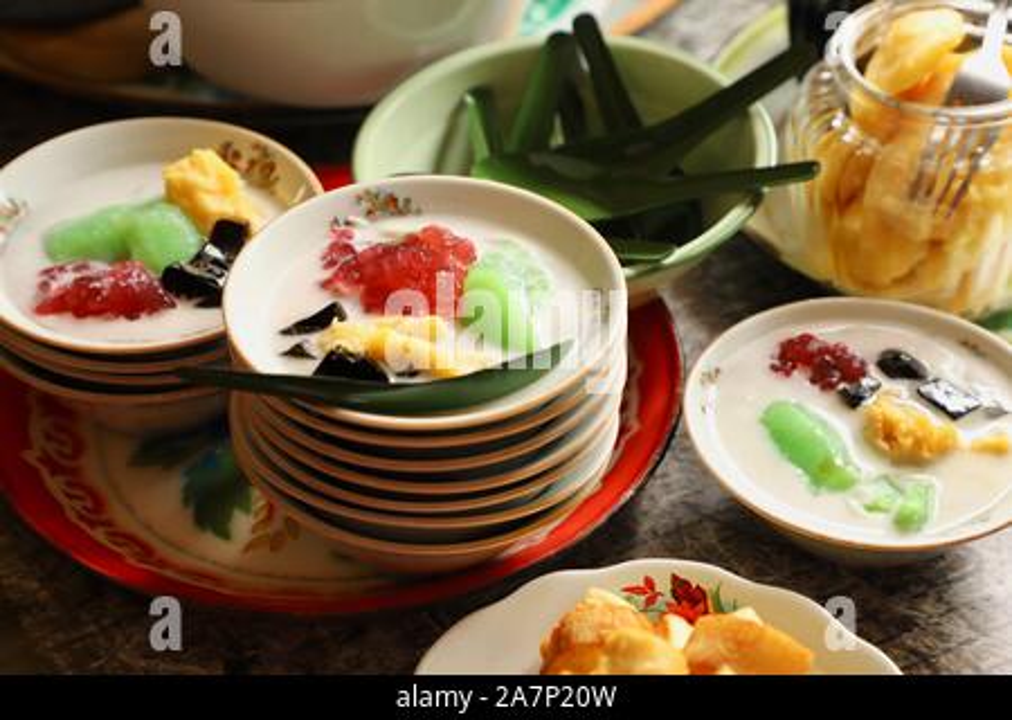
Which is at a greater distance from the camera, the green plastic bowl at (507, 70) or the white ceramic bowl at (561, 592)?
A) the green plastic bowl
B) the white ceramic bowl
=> A
